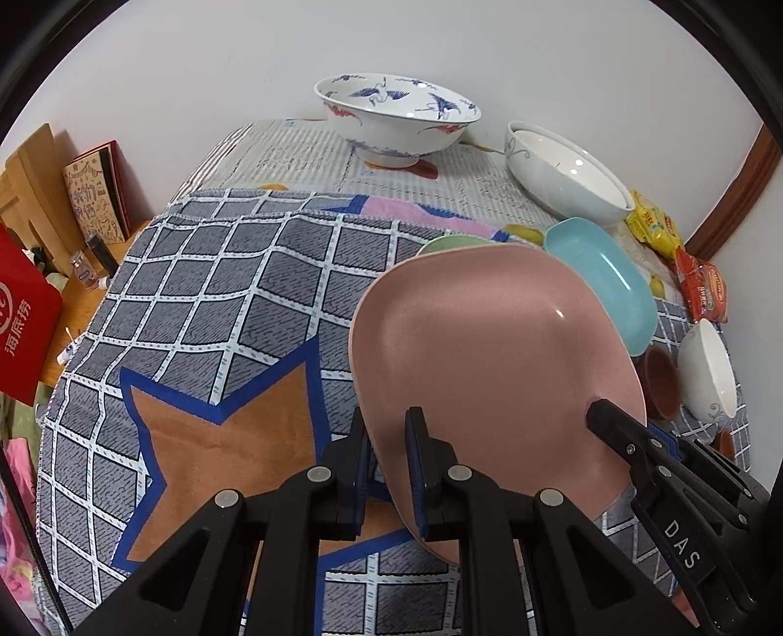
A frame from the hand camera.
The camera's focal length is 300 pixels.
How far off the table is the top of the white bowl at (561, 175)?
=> 6.8 cm.
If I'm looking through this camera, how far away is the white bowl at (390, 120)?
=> 20.7 cm.
